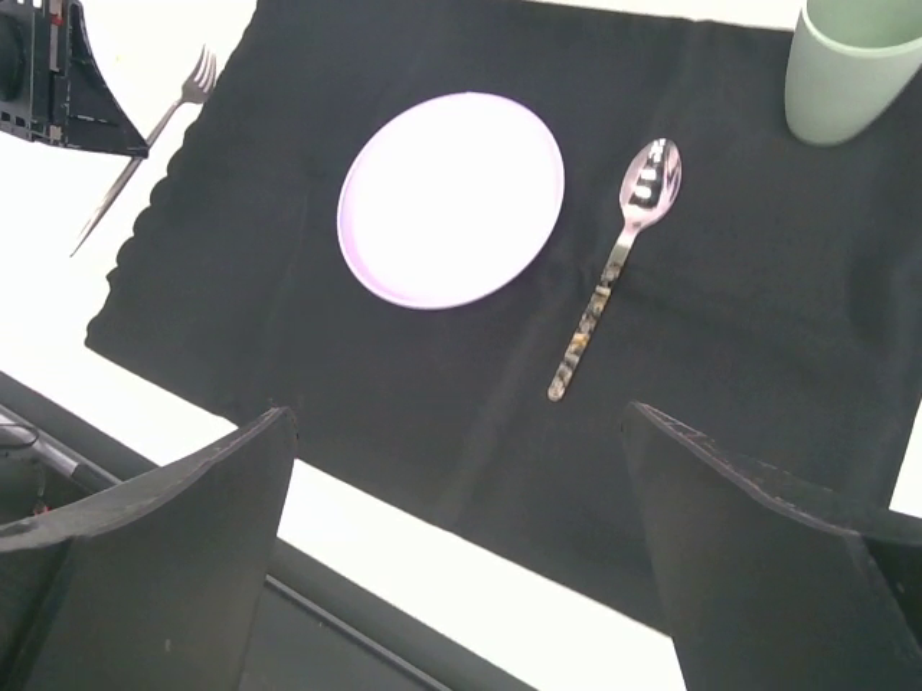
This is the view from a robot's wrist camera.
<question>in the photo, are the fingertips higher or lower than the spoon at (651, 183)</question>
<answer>Lower</answer>
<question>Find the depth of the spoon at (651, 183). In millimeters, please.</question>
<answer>424 millimetres</answer>
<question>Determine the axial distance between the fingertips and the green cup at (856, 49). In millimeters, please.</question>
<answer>262 millimetres</answer>
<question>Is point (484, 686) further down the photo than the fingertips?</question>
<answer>Yes</answer>
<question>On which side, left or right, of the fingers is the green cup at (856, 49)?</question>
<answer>Right</answer>
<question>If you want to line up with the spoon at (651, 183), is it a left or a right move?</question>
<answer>Right</answer>
